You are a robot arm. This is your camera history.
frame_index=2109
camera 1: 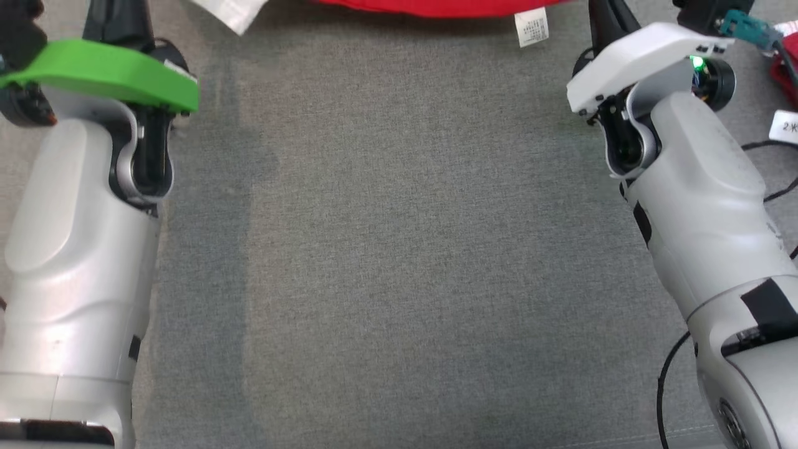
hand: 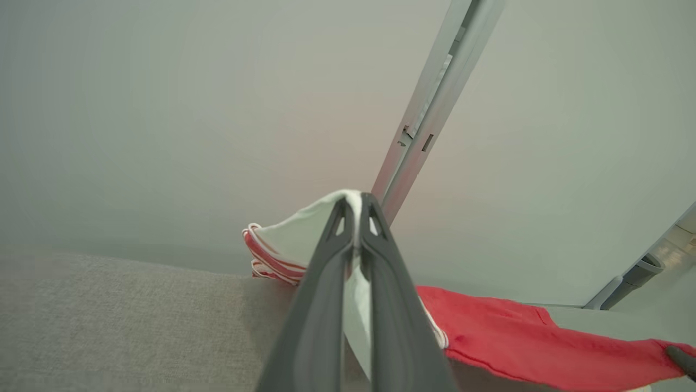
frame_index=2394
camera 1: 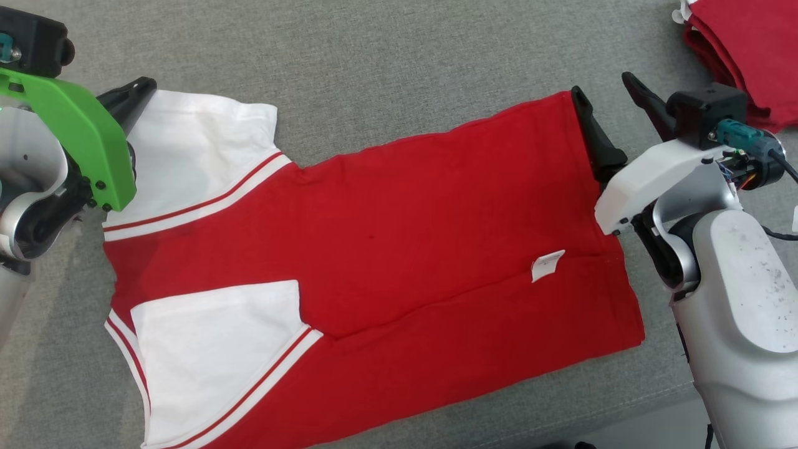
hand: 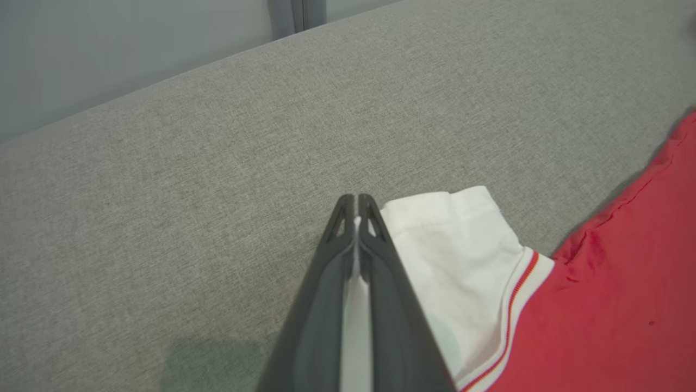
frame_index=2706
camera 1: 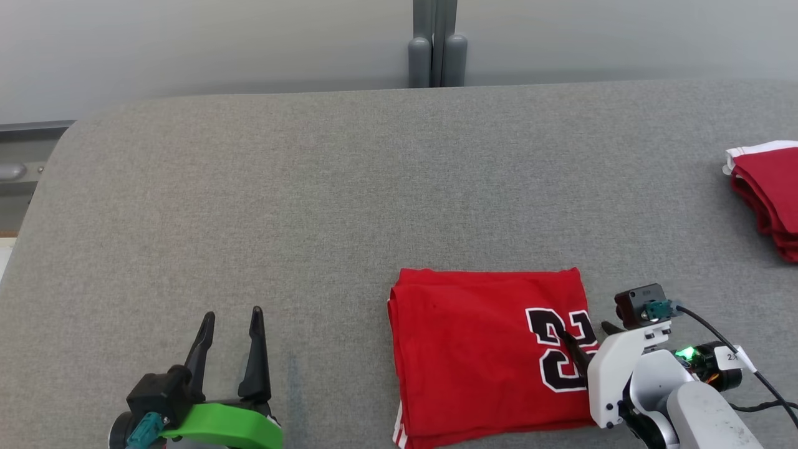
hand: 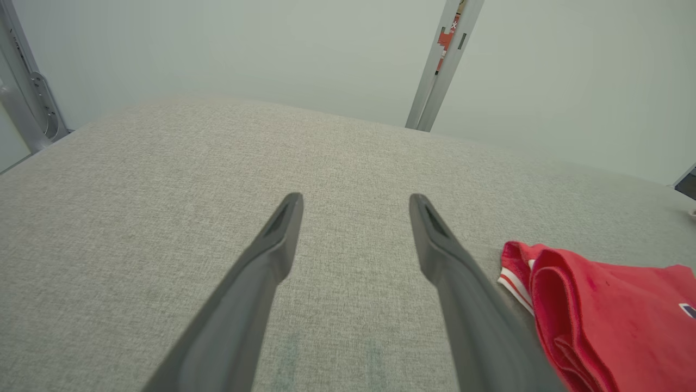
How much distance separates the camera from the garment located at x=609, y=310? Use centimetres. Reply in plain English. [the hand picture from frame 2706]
I'd say 16 centimetres.
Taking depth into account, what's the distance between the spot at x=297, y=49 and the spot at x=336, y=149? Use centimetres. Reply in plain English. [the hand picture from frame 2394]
Best guess: 10 centimetres.
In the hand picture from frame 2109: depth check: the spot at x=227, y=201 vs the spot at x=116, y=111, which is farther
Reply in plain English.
The spot at x=227, y=201 lies farther out.
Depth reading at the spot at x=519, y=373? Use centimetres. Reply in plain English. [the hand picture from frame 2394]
Roughly 13 centimetres.
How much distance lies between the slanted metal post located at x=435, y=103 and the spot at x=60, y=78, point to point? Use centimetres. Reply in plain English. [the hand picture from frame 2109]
Close to 58 centimetres.
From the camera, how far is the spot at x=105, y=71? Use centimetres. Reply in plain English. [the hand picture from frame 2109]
Estimated at 36 centimetres.
